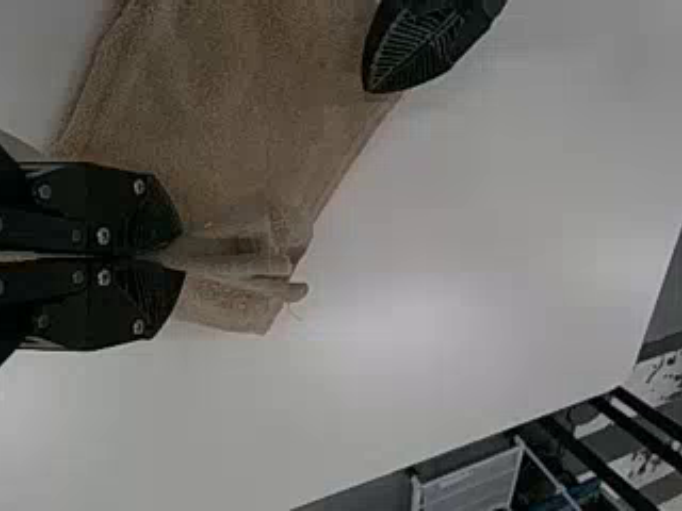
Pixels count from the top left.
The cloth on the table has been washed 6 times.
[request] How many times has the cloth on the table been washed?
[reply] It has been washed 6 times.
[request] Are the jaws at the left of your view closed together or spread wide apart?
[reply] They are closed together, pinching the cloth.
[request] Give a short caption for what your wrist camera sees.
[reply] A black gripper holds a piece of cloth over a white tabletop.
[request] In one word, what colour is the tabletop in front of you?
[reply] White
[request] What's the camera's distance to the towel located at [233, 118]? Answer in a sentence.
[reply] The towel located at [233, 118] sits 29 centimeters from the camera.
